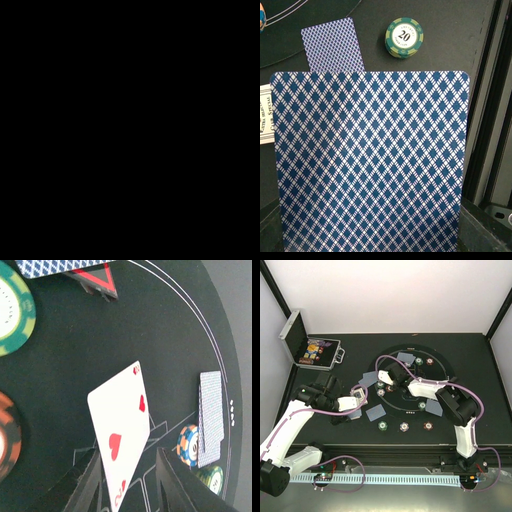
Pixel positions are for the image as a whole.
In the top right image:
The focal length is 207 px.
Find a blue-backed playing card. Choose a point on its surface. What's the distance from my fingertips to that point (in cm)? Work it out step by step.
Where the fingertips would meet: pixel (370, 198), depth ~ 9.6 cm
Blue-backed playing card: pixel (371, 163), depth ~ 6.8 cm
Ahead = object depth - fingertip depth = 6.8 - 9.6 = -2.8 cm
Right of the fingertips ~ 0.0 cm
Down from the fingertips ~ -2.1 cm
Total distance = sqrt(ahead**2 + right**2 + down**2) = sqrt((-2.8)**2 + 0.0**2 + (-2.1)**2) = 3.5 cm
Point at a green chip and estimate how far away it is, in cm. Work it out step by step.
Position in the image: (404, 37)
Edges: (404, 17), (404, 58)
Size in the image = 58 - 17 = 41 px
Physical size ~ 4.3 cm
Distance from the camera = focal length * physical size / size in the image = 207 * 4.3 / 41 = 21.7 cm
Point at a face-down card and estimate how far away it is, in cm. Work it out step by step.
Position in the image: (332, 50)
Edges: (306, 56), (358, 43)
Size in the image = sqrt((358 - 306)**2 + (56 - 43)**2) = 54 px
Physical size ~ 6.3 cm
Distance from the camera = focal length * physical size / size in the image = 207 * 6.3 / 54 = 24.1 cm
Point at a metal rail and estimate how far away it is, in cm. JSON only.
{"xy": [501, 104], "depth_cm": 23.8}
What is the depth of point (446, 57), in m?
0.238
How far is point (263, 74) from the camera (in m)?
0.246
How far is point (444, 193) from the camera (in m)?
0.069
